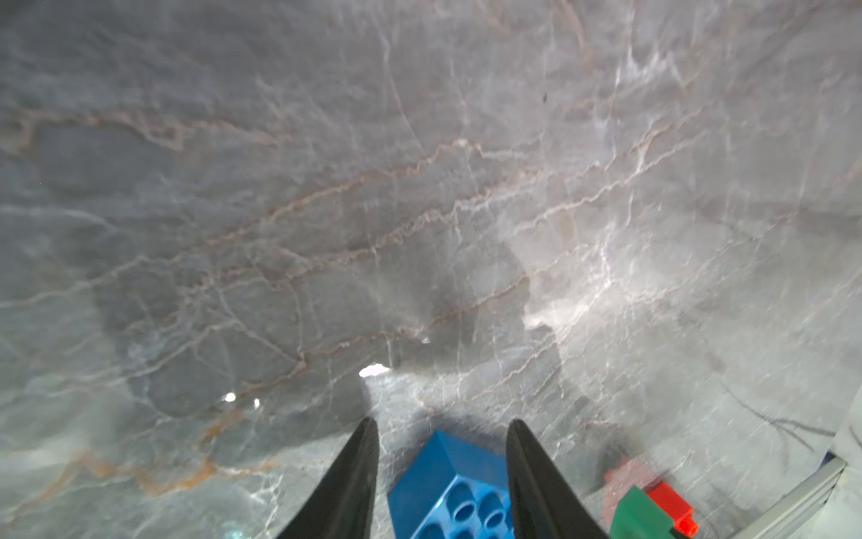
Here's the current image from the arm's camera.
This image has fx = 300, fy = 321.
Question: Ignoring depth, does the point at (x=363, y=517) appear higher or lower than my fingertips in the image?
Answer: lower

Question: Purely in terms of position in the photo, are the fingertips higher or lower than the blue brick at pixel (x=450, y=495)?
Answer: higher

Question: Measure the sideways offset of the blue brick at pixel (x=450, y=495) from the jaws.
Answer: right 0.004 meters

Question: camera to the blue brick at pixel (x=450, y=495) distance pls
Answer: 0.101 meters

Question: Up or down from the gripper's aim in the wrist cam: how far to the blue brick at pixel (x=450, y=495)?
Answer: down 0.022 meters

